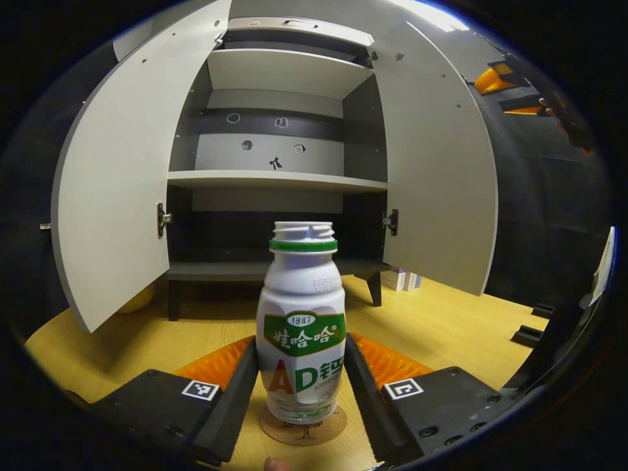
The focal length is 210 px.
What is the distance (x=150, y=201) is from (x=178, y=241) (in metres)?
0.217

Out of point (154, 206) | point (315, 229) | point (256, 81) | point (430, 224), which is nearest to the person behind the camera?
point (315, 229)

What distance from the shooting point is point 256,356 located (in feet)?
0.371

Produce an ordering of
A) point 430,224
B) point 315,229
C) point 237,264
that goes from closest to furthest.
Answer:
point 315,229, point 430,224, point 237,264

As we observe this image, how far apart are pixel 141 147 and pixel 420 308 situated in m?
0.704

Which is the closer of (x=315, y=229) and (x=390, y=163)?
(x=315, y=229)

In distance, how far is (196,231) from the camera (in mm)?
566

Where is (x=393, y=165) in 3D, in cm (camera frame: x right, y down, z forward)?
(18.7, -18.4, 44.1)

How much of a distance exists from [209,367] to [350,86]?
0.872 meters

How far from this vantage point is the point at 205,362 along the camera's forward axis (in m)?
0.087

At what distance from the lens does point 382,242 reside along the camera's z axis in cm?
49.5

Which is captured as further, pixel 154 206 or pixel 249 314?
pixel 249 314

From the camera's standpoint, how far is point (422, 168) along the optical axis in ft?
1.168

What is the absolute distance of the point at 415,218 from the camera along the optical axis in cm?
38.7

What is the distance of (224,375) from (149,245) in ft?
0.923

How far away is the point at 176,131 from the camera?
0.326 m

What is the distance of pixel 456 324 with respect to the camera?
1.251ft

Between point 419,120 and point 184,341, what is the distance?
68.8 centimetres

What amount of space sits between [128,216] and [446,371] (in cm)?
34.3

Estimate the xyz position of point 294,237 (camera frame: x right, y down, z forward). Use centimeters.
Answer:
(-1.0, 0.1, 10.7)

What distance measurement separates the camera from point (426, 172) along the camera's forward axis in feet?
1.145

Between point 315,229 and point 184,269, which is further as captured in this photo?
point 184,269

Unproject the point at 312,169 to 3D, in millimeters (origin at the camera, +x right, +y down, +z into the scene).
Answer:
(-4, -259, 687)
